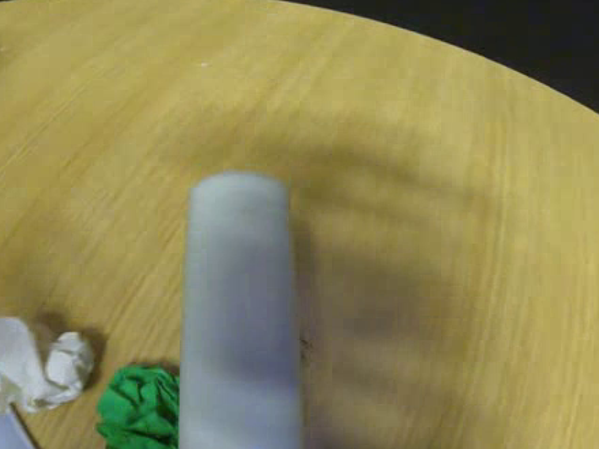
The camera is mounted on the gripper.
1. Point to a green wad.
column 139, row 422
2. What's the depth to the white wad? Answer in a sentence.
That's 132 millimetres.
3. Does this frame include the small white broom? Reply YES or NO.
NO
